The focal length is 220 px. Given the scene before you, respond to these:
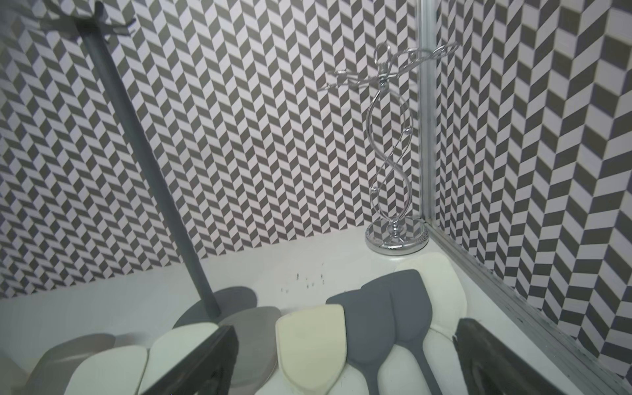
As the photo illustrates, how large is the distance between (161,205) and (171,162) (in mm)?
255

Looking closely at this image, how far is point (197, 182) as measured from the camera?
0.535 m

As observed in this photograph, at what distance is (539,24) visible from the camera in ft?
0.903

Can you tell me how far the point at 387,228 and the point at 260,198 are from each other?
322 mm

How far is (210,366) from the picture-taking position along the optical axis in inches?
2.99

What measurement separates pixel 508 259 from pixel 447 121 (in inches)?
10.82

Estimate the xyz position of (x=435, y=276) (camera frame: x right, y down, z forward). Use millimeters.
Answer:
(162, 100, 328)

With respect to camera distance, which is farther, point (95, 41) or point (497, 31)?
point (497, 31)

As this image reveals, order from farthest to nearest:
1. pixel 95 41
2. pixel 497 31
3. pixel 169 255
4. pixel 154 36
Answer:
pixel 169 255 > pixel 154 36 > pixel 497 31 > pixel 95 41

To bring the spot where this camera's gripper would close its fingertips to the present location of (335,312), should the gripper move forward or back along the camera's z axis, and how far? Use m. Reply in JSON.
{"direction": "forward", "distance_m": 0.197}

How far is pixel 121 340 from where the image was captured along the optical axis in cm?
36.1

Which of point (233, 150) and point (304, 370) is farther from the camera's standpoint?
point (233, 150)

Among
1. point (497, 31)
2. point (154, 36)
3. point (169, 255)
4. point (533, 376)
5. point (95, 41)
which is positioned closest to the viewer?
point (533, 376)

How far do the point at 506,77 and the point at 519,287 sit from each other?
0.310 metres

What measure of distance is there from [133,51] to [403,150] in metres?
0.618

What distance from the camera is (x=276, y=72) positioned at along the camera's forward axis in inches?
18.99

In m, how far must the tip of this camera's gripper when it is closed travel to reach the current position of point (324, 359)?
0.213

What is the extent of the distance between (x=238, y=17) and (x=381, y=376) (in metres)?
0.615

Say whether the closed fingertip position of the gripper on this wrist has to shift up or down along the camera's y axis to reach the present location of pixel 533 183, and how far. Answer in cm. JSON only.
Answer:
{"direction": "up", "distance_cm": 7.9}

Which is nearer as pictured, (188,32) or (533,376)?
(533,376)

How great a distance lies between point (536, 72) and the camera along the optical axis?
0.944ft

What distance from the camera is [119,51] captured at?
436 mm

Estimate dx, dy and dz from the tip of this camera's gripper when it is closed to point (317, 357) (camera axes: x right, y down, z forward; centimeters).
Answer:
(-1.5, 12.3, 17.4)

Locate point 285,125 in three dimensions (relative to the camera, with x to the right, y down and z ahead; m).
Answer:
(-0.094, -0.172, 0.519)

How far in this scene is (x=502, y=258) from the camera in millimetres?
389

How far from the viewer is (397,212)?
2.052 feet

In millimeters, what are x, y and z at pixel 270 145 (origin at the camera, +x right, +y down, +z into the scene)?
(-132, -130, 529)
